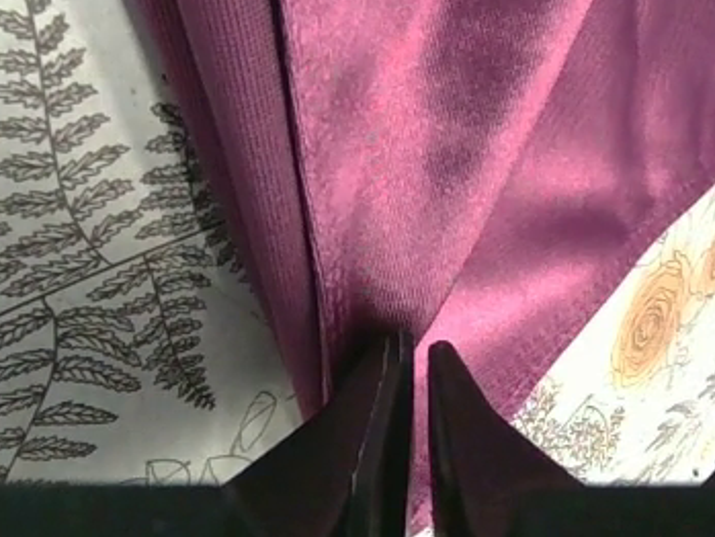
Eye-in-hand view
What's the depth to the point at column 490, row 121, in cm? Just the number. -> 14.2
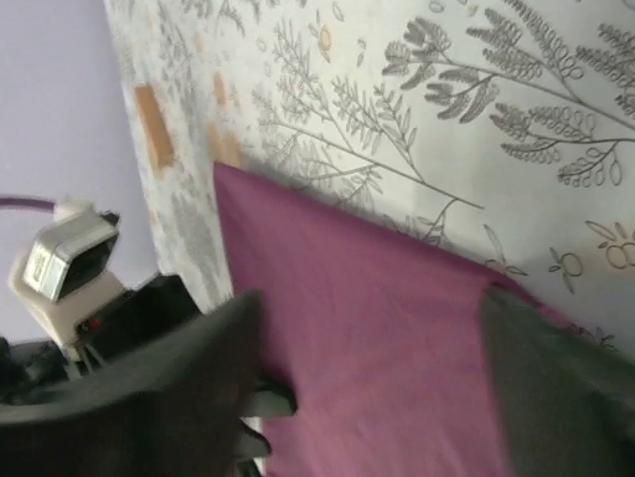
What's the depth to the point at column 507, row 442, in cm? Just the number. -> 12.0
